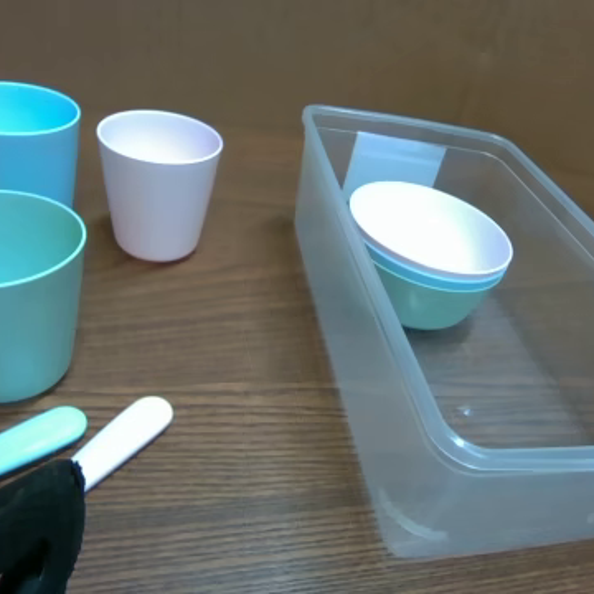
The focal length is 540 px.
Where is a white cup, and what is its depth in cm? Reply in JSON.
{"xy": [159, 147], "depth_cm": 37.1}
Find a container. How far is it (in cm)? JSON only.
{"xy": [576, 386], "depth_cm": 36.2}
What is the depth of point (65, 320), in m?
0.252
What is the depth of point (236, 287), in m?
0.376
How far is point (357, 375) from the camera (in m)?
0.281
